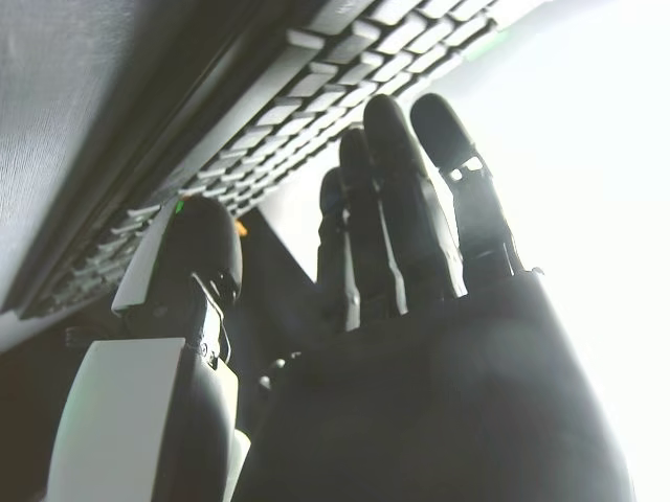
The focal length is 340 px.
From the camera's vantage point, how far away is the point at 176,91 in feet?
0.340

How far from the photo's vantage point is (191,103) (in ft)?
0.347

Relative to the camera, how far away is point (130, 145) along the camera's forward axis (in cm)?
12.5

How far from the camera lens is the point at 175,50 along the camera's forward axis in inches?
3.74

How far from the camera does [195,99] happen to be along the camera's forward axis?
0.105 metres

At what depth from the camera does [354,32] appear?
0.102 metres

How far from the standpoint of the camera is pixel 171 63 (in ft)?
0.322
